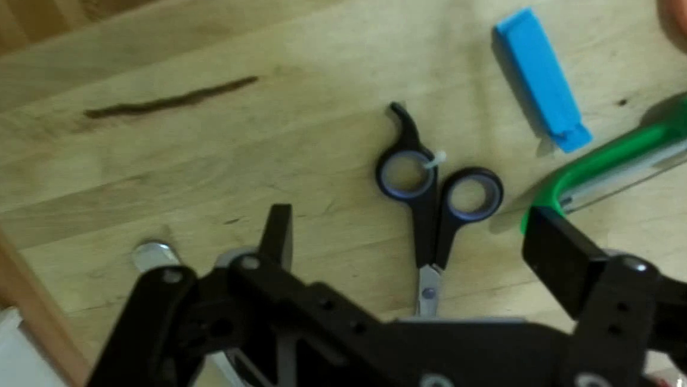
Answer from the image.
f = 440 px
The overall length of the blue clip works out to 6.5 centimeters.
The blue clip is at a depth of 18.1 centimeters.
By my estimate, the pale wooden countertop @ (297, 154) is 20.7 centimeters from the camera.
